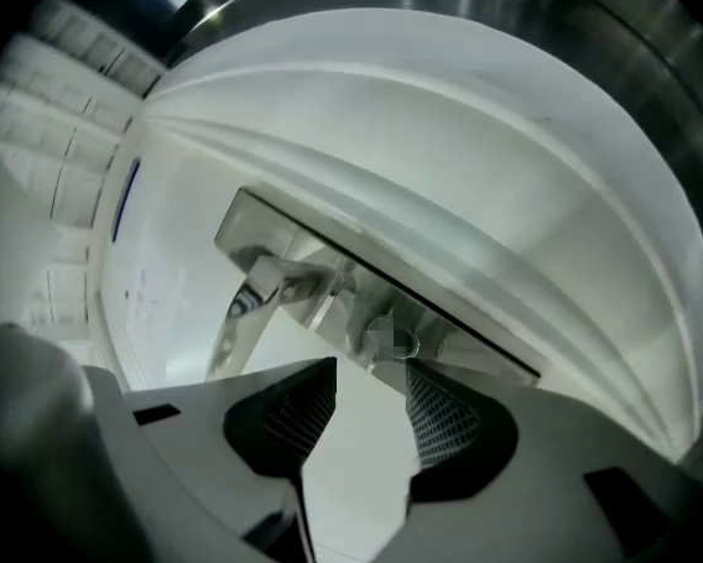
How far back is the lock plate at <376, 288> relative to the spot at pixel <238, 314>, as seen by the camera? 3.7 centimetres
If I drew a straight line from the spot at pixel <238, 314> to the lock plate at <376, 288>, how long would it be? 8.9 centimetres
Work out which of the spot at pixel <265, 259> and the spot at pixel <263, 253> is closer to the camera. the spot at pixel <265, 259>
